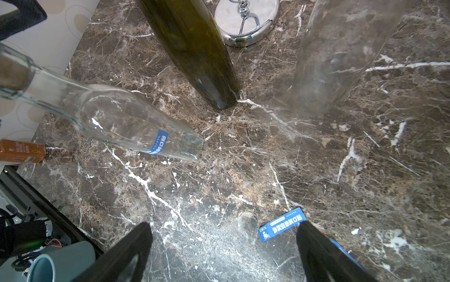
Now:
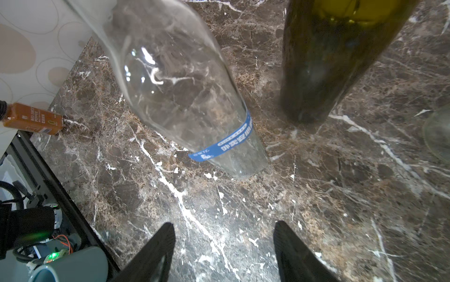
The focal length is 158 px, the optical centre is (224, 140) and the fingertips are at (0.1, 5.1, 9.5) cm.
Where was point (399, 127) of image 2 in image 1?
[279, 99]
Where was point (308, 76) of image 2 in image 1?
[201, 82]
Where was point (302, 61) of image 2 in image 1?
[191, 75]
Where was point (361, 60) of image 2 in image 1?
[215, 65]
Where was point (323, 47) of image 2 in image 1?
[191, 65]
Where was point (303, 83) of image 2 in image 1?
[202, 86]
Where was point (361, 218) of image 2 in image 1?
[263, 164]
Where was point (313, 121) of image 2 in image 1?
[228, 107]
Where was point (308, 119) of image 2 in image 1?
[224, 106]
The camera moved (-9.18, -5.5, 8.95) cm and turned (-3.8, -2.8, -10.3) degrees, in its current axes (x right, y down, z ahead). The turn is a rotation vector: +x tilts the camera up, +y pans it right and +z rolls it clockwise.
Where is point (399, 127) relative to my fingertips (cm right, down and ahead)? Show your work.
Same point in image 1: (279, 99)
Lens distortion: small
Without the rotation = (279, 99) rotated by (3.8, 2.8, 10.3) degrees = (297, 98)
Disparity in x = 297 - 399 = -102 px
Pixels from centre = 297 - 224 = 73 px
Depth = (focal length * move right - pixels from centre * move ahead) / disparity = (158 * (-9.18) - 73 * 8.95) / (-102) = (-1450.44 - 653.35) / (-102) = -2103.79 / (-102) = 20.6 cm
Right of the camera ≈ 23.1 cm
Down from the camera ≈ -1.6 cm
Offset = (right, down, depth) - fingertips = (23.1, -1.6, 20.6) - (0.1, 5.1, 9.5) = (23.0, -6.7, 11.1) cm
Between the fingers? no
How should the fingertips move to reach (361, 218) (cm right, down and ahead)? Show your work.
Same point in image 1: (263, 164)
Lens distortion: small
Without the rotation = (263, 164) rotated by (3.8, 2.8, 10.3) degrees = (267, 161)
Disparity in x = 267 - 361 = -94 px
Pixels from centre = 267 - 224 = 43 px
Depth = (focal length * move right - pixels from centre * move ahead) / disparity = (158 * (-9.18) - 43 * 8.95) / (-94) = (-1450.44 - 384.85) / (-94) = -1835.29 / (-94) = 19.5 cm
Right of the camera ≈ 17.0 cm
Down from the camera ≈ 9.1 cm
Offset = (right, down, depth) - fingertips = (17.0, 9.1, 19.5) - (0.1, 5.1, 9.5) = (16.9, 4.0, 10.0) cm
Between the fingers? no
